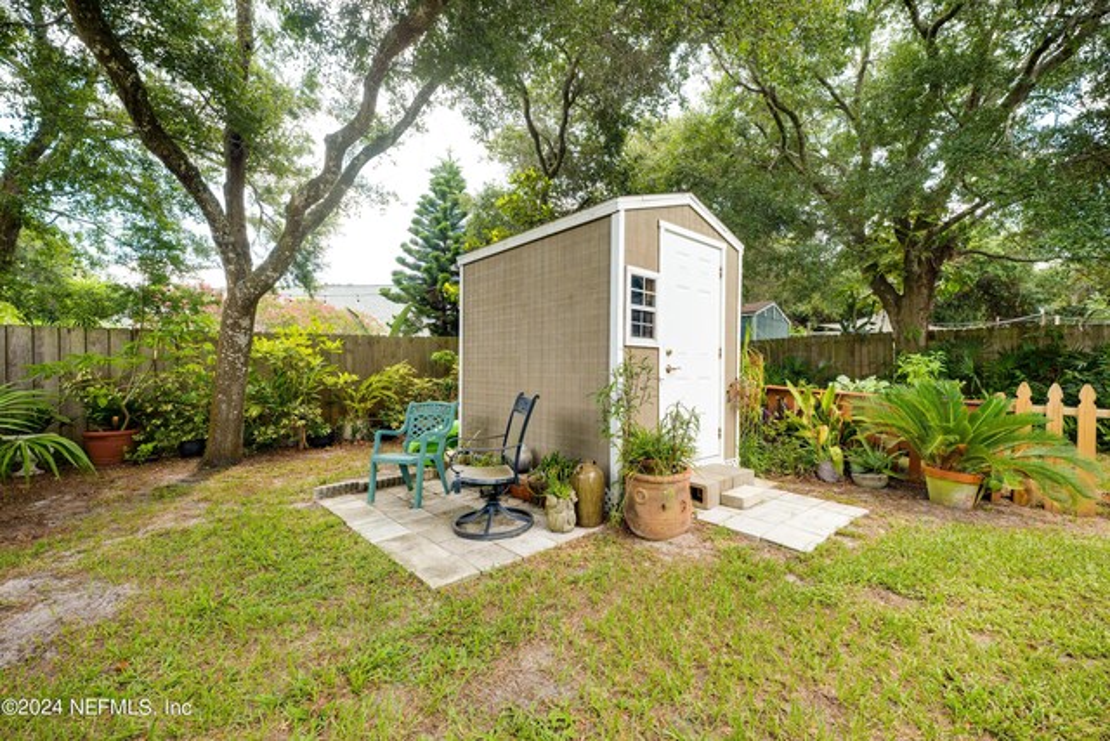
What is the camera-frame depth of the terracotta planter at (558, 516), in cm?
336.9
